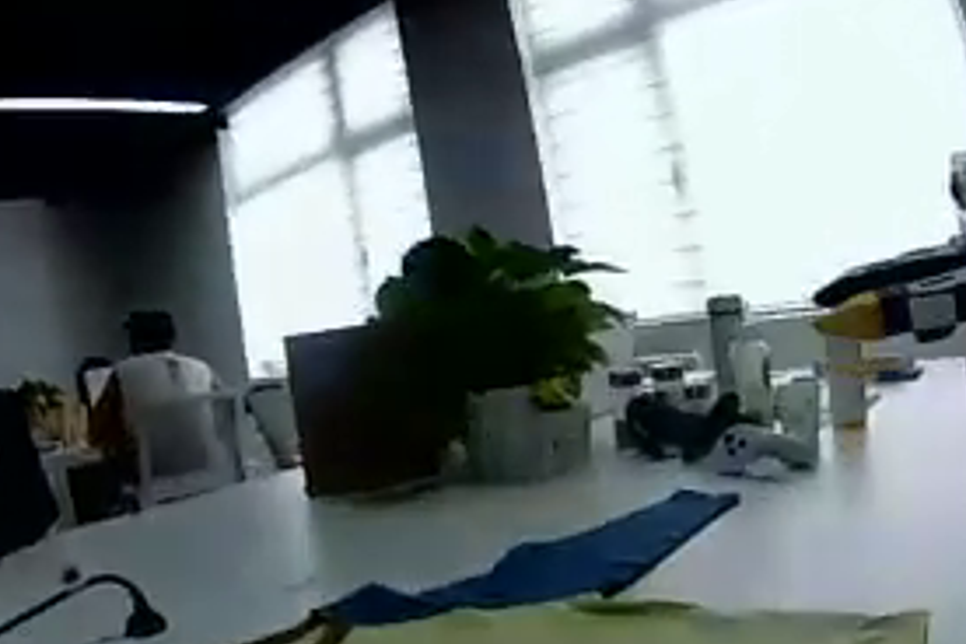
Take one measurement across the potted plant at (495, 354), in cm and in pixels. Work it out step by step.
True size ≈ 32.5 cm
Edges: (378, 323), (581, 378)
Size in the image = √((581 − 378)² + (378 − 323)²) = 210 px
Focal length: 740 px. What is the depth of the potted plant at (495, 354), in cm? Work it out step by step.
Distance from the camera = focal length × true size ÷ size in the image = 740 × 32.5 ÷ 210 = 114.5 cm
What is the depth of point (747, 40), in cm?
210.6
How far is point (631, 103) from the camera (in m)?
2.500
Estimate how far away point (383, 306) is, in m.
1.150
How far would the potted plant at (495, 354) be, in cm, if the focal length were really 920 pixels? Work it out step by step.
Distance from the camera = focal length × true size ÷ size in the image = 920 × 32.5 ÷ 210 = 142.4 cm
